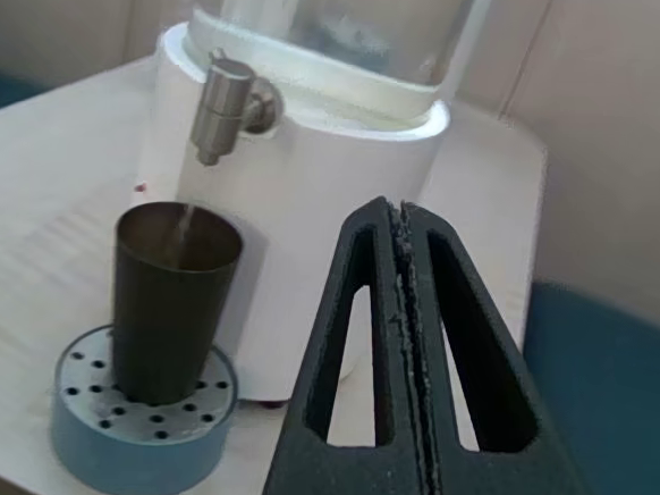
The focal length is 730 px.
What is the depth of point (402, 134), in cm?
46.5
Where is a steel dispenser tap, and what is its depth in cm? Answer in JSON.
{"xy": [227, 106], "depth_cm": 39.6}
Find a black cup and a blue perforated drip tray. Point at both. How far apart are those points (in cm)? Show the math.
Black cup: at (170, 310), depth ≈ 42.9 cm
Blue perforated drip tray: at (142, 431), depth ≈ 45.0 cm
Offset across the image ≈ 7.9 cm
Depth offset = 45.0 - 42.9 = 2.1 cm
Straight-line distance = √(offset across the image² + depth offset²) = √(7.9² + 2.1²) = 8.2 cm
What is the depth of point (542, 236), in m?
1.479
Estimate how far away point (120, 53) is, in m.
1.587
